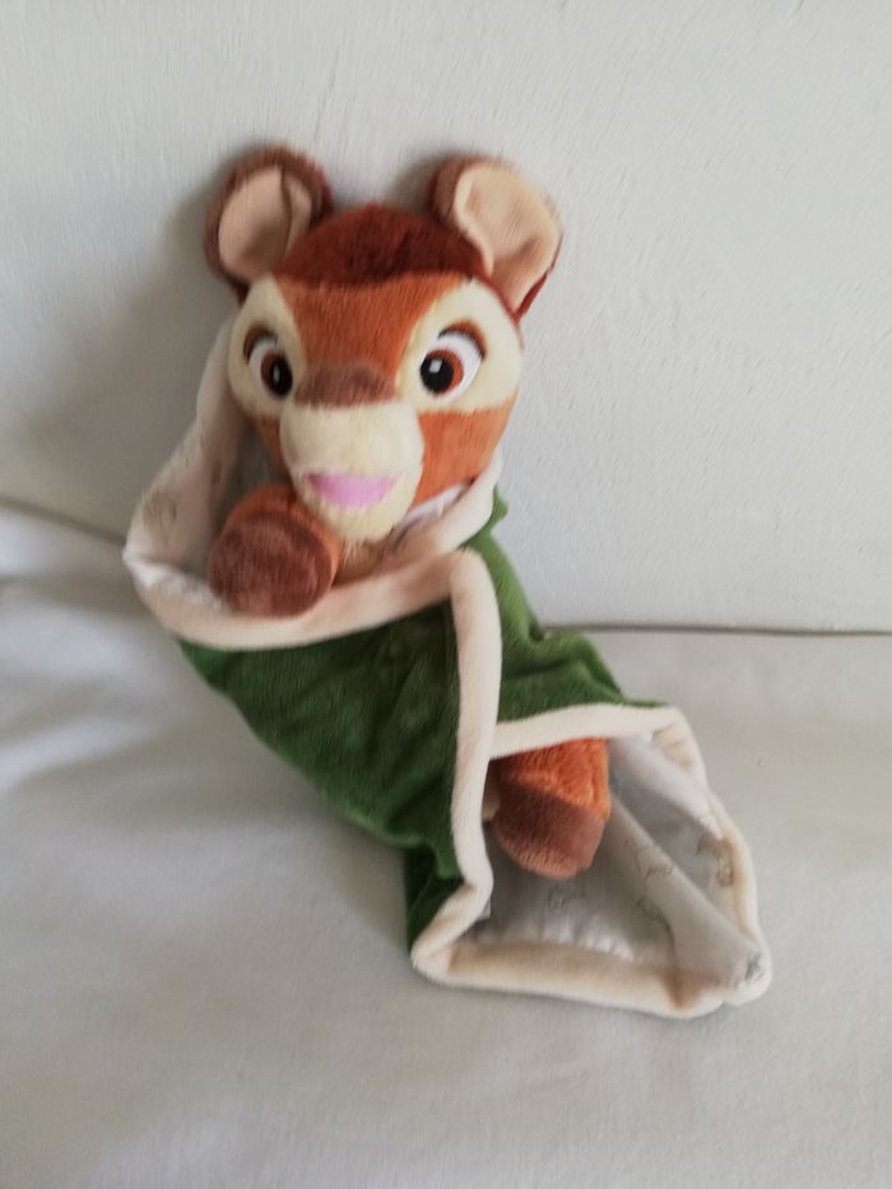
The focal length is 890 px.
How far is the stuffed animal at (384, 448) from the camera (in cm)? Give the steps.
Edges: (479, 156), (541, 877)
Real size ≈ 30.3 cm
Apparent size = √((541 − 479)² + (877 − 156)²) = 724 px
Depth = focal length × real size ÷ apparent size = 890 × 30.3 ÷ 724 = 37.2 cm
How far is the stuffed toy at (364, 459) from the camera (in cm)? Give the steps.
Edges: (469, 154), (533, 873)
Real size ≈ 30.2 cm
Apparent size = √((533 − 469)² + (873 − 154)²) = 722 px
Depth = focal length × real size ÷ apparent size = 890 × 30.2 ÷ 722 = 37.2 cm
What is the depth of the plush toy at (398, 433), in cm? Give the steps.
Edges: (464, 153), (531, 872)
Real size ≈ 30.3 cm
Apparent size = √((531 − 464)² + (872 − 153)²) = 722 px
Depth = focal length × real size ÷ apparent size = 890 × 30.3 ÷ 722 = 37.4 cm
